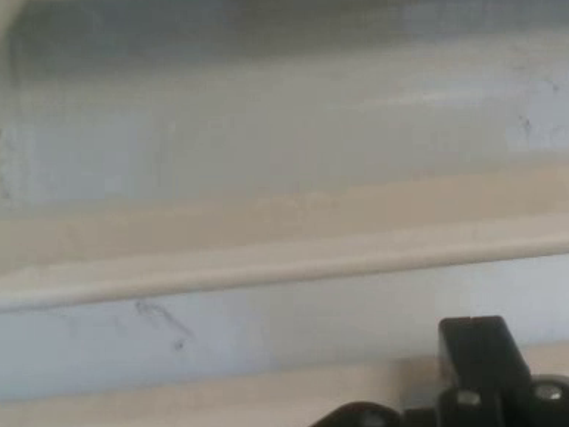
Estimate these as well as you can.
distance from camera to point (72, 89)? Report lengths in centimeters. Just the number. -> 40
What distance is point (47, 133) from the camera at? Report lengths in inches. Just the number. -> 16
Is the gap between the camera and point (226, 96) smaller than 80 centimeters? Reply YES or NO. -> YES.
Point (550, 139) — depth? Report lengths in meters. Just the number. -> 0.38
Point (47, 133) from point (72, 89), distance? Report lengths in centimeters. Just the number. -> 2
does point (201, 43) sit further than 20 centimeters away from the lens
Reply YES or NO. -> YES.
